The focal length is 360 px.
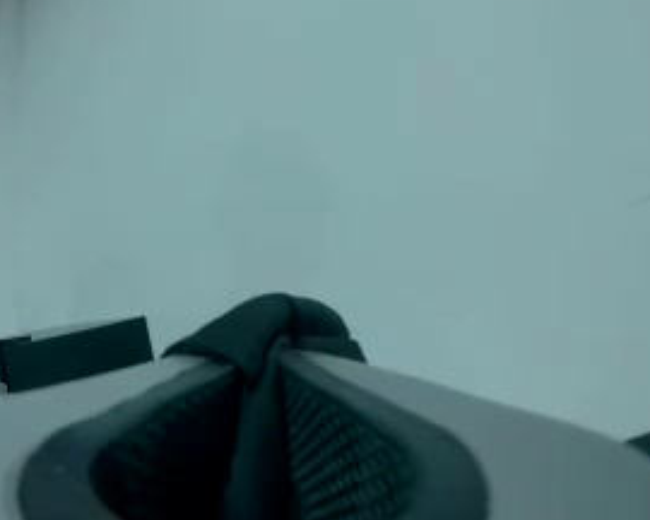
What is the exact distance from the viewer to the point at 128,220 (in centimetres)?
82.4

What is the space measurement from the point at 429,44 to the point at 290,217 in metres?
0.41

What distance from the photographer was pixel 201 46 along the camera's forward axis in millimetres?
711

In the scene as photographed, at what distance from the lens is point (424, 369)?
2.106 ft

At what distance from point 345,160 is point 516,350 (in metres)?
0.43

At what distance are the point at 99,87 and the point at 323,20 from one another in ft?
2.22

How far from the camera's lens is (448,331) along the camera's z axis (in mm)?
623

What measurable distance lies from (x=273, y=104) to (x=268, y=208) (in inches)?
8.26

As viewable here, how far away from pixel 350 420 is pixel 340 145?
60.6cm

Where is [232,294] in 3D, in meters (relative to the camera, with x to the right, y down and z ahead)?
(-0.189, 0.076, 0.749)

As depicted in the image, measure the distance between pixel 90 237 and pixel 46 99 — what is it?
0.54 metres

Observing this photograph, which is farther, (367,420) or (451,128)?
(451,128)

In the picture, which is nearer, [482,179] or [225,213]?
[482,179]

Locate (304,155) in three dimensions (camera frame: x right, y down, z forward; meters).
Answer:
(-0.036, -0.195, 0.666)

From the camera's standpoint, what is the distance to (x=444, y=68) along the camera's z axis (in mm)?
567

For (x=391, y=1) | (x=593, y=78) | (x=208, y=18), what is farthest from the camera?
(x=208, y=18)

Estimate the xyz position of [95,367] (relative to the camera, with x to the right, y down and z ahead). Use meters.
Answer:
(-0.450, 0.238, 0.661)

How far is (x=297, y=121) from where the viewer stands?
662 millimetres

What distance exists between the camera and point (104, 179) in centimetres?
83.9

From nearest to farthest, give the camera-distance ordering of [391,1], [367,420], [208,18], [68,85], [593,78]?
[367,420]
[593,78]
[391,1]
[208,18]
[68,85]

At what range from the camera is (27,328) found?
1005mm

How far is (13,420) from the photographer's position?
57 millimetres
